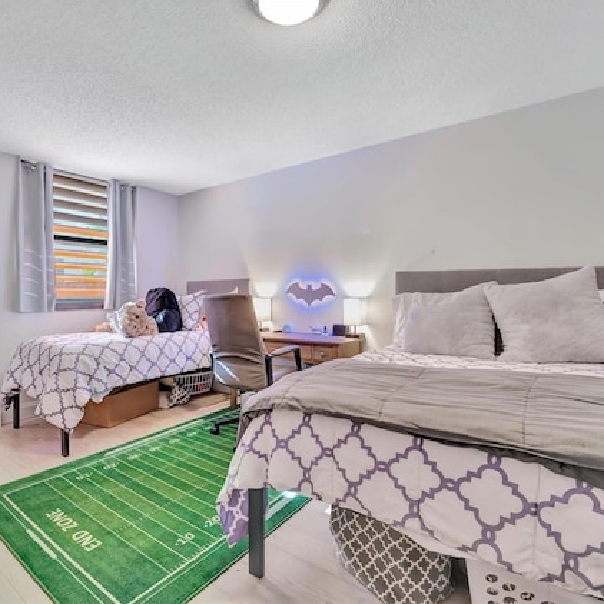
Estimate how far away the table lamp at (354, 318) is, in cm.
331.8
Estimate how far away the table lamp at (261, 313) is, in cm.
402.0
